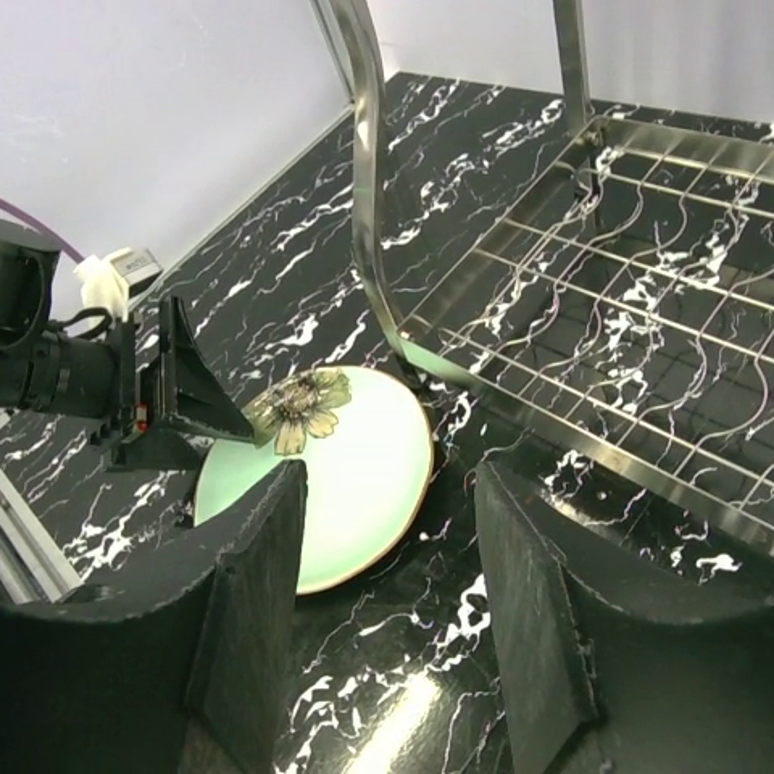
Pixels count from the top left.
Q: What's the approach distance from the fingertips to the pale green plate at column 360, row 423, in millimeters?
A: 234 millimeters.
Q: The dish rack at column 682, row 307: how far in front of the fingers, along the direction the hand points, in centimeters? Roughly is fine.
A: 29 centimeters.
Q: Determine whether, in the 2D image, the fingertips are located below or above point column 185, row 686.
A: Above.
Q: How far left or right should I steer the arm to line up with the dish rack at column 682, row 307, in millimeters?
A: Right 229 millimeters.
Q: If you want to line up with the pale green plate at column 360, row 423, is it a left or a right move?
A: Left.
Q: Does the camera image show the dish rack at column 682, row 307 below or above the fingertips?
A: Above.
